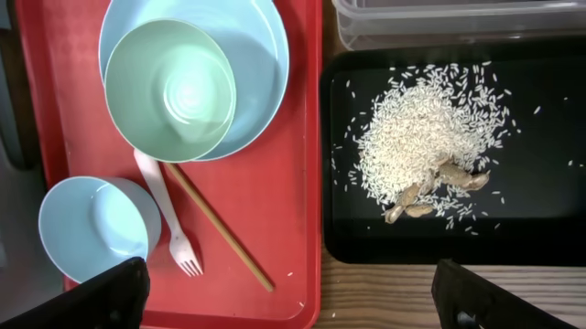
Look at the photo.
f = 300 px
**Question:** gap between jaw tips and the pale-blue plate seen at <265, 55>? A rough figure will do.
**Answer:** 0.23 m.

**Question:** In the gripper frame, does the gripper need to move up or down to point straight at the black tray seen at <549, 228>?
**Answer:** Down.

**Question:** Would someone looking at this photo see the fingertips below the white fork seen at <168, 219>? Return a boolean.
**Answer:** True.

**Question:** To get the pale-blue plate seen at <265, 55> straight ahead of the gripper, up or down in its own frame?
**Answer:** Up.

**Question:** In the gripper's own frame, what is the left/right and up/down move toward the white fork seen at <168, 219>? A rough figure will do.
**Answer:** Left 0.14 m, then down 0.12 m.

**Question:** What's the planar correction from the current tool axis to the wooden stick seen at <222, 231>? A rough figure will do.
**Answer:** Left 0.07 m, then down 0.13 m.

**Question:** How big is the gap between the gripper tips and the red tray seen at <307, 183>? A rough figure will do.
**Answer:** 0.21 m.

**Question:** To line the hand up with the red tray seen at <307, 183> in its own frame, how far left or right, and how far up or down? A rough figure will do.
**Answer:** Right 0.02 m, then down 0.07 m.

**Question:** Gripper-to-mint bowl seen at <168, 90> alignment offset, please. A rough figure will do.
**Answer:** Left 0.12 m, then up 0.01 m.

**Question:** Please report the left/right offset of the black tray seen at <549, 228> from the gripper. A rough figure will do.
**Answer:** Right 0.25 m.

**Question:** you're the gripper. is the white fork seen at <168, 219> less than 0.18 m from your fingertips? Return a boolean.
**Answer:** False

